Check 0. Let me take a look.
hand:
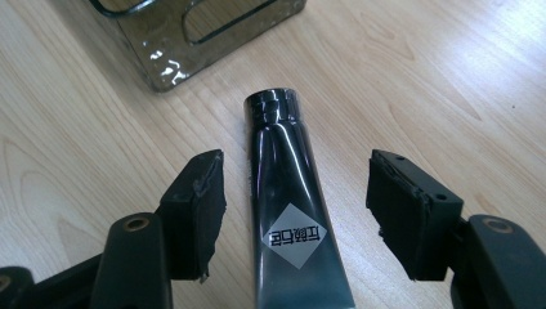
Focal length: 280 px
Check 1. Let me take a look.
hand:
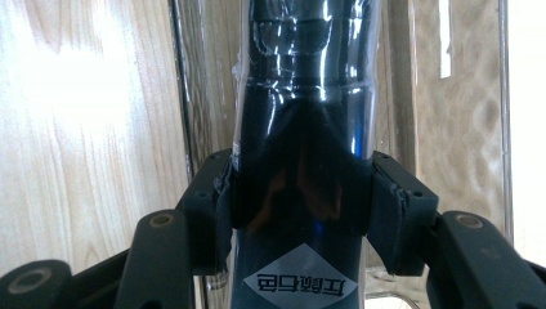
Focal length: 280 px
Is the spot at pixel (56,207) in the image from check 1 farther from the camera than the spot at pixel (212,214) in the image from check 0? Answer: Yes.
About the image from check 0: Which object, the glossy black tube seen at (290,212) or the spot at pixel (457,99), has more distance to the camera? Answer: The spot at pixel (457,99).
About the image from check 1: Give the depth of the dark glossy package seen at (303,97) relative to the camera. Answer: ~0.075 m.
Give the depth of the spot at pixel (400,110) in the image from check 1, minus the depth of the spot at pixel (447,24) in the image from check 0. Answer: -0.043 m.
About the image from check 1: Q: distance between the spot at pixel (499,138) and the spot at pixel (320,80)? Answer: ~0.123 m.
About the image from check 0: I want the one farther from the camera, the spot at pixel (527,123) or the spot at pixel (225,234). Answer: The spot at pixel (527,123).
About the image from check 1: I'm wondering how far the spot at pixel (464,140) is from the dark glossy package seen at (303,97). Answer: ~0.135 m.
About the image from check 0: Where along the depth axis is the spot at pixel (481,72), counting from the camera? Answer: ~0.235 m.
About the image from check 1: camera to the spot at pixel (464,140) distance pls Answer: ~0.161 m.
